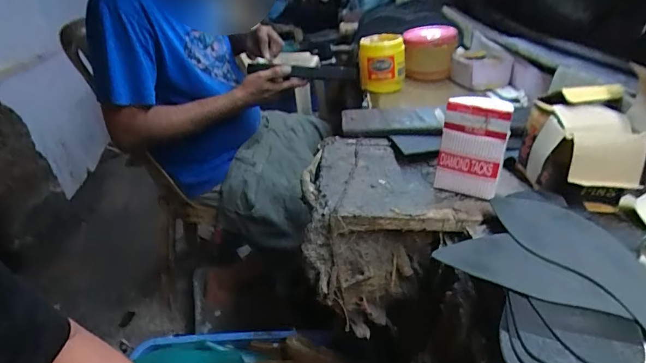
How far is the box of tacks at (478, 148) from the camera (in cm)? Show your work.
Endpoints: (481, 96), (465, 195)
True span ≈ 12.2 cm
Span in pixels = √((481 − 465)² + (195 − 96)²) = 100 px
Focal length ≈ 410 px
Distance = focal length × true span / span in pixels = 410 × 12.2 / 100 = 50.0 cm
